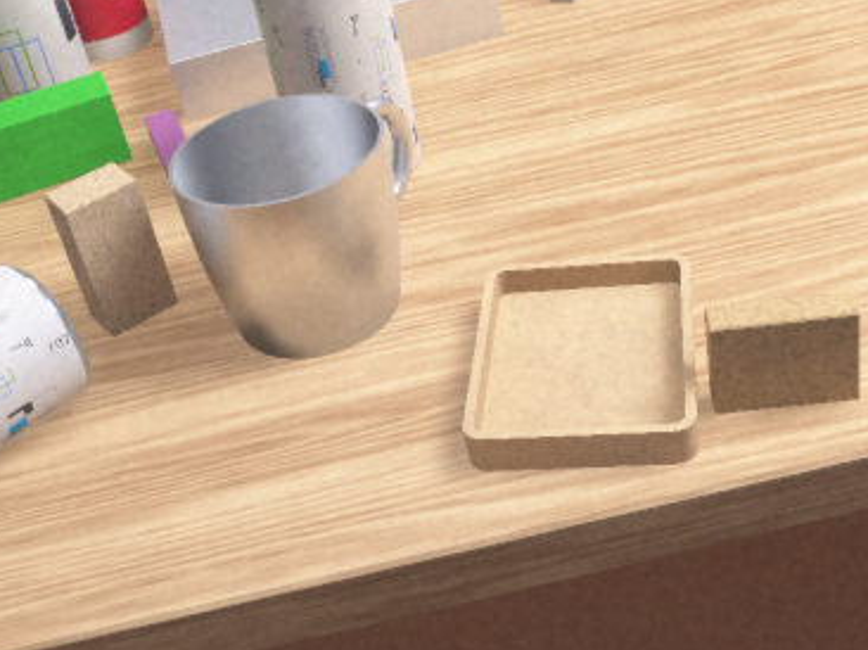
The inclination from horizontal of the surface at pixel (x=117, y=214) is 90 degrees.
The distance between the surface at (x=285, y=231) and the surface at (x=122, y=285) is 12cm.
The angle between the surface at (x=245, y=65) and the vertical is 0 degrees.
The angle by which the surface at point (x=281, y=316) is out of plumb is 9 degrees.
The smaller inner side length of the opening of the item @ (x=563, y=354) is 8cm.
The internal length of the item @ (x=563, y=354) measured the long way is 10cm.
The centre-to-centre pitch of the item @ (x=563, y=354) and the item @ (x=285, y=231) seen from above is 14cm.
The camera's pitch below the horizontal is 36 degrees.
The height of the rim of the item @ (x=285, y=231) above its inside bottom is 8cm.
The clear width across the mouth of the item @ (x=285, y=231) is 9cm.
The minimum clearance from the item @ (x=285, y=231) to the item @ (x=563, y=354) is 4cm.
